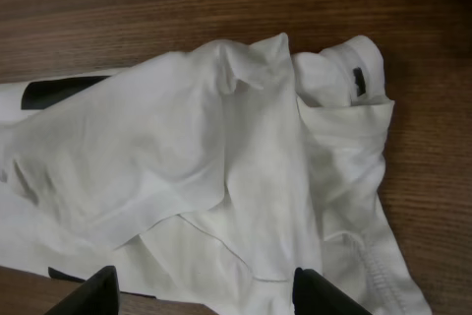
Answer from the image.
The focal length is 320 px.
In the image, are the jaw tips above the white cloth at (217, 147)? No.
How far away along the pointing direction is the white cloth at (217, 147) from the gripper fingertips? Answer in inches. 3.0 inches.
